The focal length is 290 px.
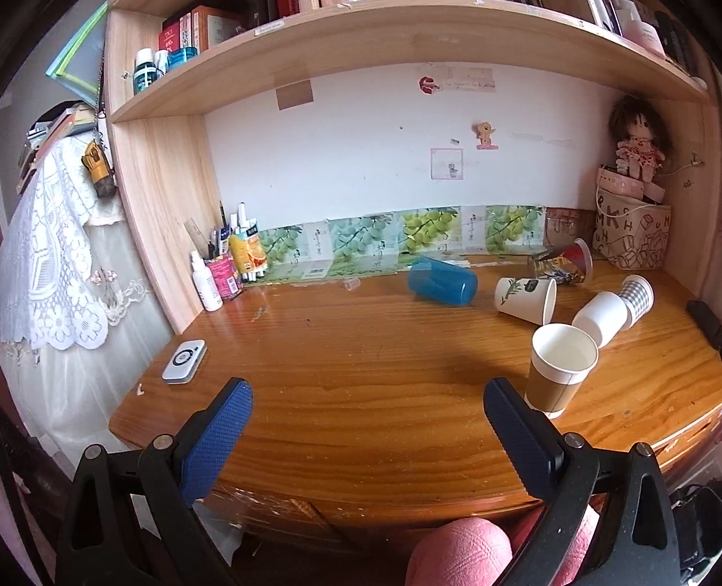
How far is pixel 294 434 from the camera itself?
283mm

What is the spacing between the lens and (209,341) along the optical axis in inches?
18.50

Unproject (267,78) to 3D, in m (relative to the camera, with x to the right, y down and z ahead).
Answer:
(-0.182, -0.416, 0.425)

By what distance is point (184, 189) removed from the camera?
51.2 cm

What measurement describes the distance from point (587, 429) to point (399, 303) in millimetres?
349

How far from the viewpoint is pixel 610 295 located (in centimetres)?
30.1

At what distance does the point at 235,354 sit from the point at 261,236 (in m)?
0.368

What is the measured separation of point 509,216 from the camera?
1.925 ft

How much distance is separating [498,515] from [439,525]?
7.9 centimetres

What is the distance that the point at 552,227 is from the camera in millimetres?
579

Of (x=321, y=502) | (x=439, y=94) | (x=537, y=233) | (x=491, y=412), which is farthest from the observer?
(x=537, y=233)

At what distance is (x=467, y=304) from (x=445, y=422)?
9.13 inches

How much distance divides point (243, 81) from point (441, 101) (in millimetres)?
397

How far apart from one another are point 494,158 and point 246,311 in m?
0.613

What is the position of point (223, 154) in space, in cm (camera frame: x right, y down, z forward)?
(-34.0, -34.2, 59.6)

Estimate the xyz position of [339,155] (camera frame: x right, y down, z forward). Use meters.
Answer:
(-0.047, -0.299, 0.579)

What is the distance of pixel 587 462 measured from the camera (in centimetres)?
5.0

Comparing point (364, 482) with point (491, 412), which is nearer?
point (491, 412)

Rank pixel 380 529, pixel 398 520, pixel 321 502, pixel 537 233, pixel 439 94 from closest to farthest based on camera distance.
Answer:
pixel 321 502
pixel 398 520
pixel 380 529
pixel 439 94
pixel 537 233

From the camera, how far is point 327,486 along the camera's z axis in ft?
0.736

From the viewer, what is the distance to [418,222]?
63.0 centimetres

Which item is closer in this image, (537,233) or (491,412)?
(491,412)

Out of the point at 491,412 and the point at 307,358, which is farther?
the point at 307,358
